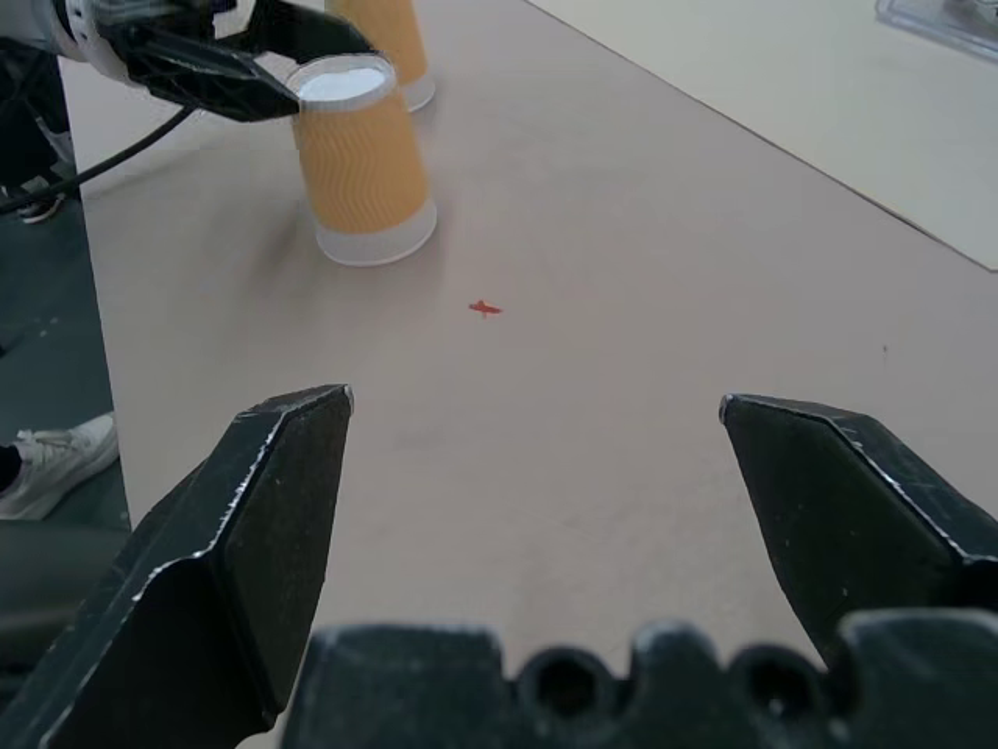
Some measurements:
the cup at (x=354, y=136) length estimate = 10 centimeters.
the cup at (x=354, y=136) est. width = 6 centimeters.
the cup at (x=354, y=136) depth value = 29 centimeters.
